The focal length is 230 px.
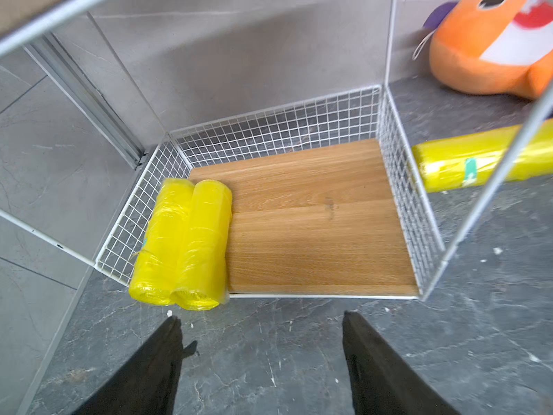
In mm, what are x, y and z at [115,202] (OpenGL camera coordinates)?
(-342, 10, -471)

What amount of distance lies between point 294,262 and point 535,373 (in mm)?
184

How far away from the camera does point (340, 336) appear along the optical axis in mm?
214

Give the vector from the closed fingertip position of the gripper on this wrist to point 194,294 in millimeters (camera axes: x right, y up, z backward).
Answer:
(-69, -26, -112)

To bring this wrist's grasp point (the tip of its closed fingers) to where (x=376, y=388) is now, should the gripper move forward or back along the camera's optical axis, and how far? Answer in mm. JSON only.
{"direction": "back", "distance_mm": 22}

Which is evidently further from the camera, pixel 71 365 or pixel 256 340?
pixel 71 365

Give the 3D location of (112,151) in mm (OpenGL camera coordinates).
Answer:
(-359, 114, -479)

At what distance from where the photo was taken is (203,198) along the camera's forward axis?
26.9 centimetres

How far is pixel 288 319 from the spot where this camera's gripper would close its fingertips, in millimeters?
146

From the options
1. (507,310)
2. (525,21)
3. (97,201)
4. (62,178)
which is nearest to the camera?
(507,310)

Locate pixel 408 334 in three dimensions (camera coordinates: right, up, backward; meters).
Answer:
(0.109, -0.098, -0.204)

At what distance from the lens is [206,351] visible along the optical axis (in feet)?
0.75

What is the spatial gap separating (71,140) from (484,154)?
60.4cm

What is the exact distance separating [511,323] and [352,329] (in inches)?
7.42

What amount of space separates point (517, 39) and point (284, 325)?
385 mm

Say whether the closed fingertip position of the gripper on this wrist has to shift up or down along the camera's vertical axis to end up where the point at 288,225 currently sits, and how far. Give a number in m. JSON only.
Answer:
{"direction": "up", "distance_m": 0.028}

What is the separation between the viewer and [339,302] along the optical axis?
0.755ft

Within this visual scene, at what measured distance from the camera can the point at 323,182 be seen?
0.30 meters

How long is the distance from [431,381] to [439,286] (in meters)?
0.07

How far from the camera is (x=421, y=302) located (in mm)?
215

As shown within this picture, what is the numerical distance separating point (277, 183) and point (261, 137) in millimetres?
117

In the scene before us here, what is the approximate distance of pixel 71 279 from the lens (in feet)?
1.21

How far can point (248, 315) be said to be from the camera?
241 mm

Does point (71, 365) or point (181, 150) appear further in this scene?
point (181, 150)

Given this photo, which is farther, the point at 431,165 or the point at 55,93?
the point at 55,93

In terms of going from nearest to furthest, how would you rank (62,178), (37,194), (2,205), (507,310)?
(507,310) → (2,205) → (37,194) → (62,178)

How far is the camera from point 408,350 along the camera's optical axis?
19.8 centimetres
